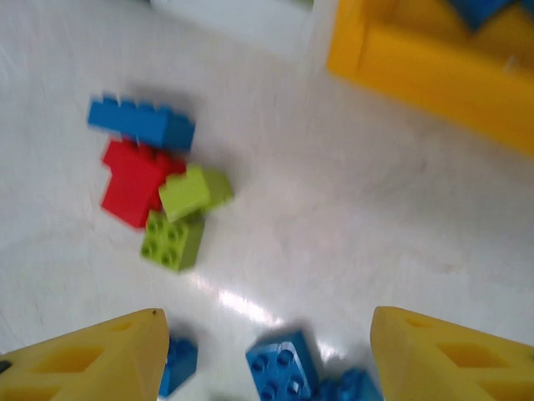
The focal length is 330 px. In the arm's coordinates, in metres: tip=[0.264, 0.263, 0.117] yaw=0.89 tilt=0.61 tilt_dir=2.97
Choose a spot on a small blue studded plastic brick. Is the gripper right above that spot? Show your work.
Small blue studded plastic brick: pixel (282, 369)
Going straight down, the gripper lands at: (326, 271)
Gap right in the image ≈ -0.022 m
Gap up in the image ≈ -0.052 m
Image right, in the arm's axes = (cos(yaw), sin(yaw)) = (cos(0.89), sin(0.89)) = (0.629, 0.777)
Image up, in the arm's axes = (-sin(yaw), cos(yaw)) = (-0.777, 0.629)
Move = gap right × image right + gap up × image up = -0.022 × (0.629, 0.777) + (-0.052) × (-0.777, 0.629) = (0.027, -0.050) m
Goal = tip + move = (0.264, 0.263) + (0.027, -0.050) = (0.291, 0.213) m
Distance to move = √(0.027² + (-0.050)²) = 0.057 m
Lined up (within 0.02 m)? 0.057 ≥ 0.02, so no
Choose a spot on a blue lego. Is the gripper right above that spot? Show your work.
Blue lego: pixel (162, 129)
Going straight down, the gripper lands at: (326, 271)
Gap right in the image ≈ -0.090 m
Gap up in the image ≈ 0.086 m
Image right, in the arm's axes = (cos(yaw), sin(yaw)) = (cos(0.89), sin(0.89)) = (0.629, 0.777)
Image up, in the arm's axes = (-sin(yaw), cos(yaw)) = (-0.777, 0.629)
Move = gap right × image right + gap up × image up = -0.090 × (0.629, 0.777) + 0.086 × (-0.777, 0.629) = (-0.123, -0.016) m
Goal = tip + move = (0.264, 0.263) + (-0.123, -0.016) = (0.141, 0.247) m
Distance to move = √((-0.123)² + (-0.016)²) = 0.124 m
Lined up (within 0.02 m)? 0.124 ≥ 0.02, so no
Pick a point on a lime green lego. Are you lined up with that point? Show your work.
Lime green lego: pixel (171, 244)
Going straight down, the gripper lands at: (326, 271)
Gap right in the image ≈ -0.093 m
Gap up in the image ≈ 0.017 m
Image right, in the arm's axes = (cos(yaw), sin(yaw)) = (cos(0.89), sin(0.89)) = (0.629, 0.777)
Image up, in the arm's axes = (-sin(yaw), cos(yaw)) = (-0.777, 0.629)
Move = gap right × image right + gap up × image up = -0.093 × (0.629, 0.777) + 0.017 × (-0.777, 0.629) = (-0.072, -0.062) m
Goal = tip + move = (0.264, 0.263) + (-0.072, -0.062) = (0.192, 0.201) m
Distance to move = √((-0.072)² + (-0.062)²) = 0.095 m
Lined up (within 0.02 m)? 0.095 ≥ 0.02, so no
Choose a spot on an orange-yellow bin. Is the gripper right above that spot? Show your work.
Orange-yellow bin: pixel (409, 49)
Going straight down, the gripper lands at: (326, 271)
Gap right in the image ≈ 0.045 m
Gap up in the image ≈ 0.101 m
Image right, in the arm's axes = (cos(yaw), sin(yaw)) = (cos(0.89), sin(0.89)) = (0.629, 0.777)
Image up, in the arm's axes = (-sin(yaw), cos(yaw)) = (-0.777, 0.629)
Move = gap right × image right + gap up × image up = 0.045 × (0.629, 0.777) + 0.101 × (-0.777, 0.629) = (-0.050, 0.098) m
Goal = tip + move = (0.264, 0.263) + (-0.050, 0.098) = (0.214, 0.361) m
Distance to move = √((-0.050)² + 0.098²) = 0.110 m
Lined up (within 0.02 m)? 0.110 ≥ 0.02, so no
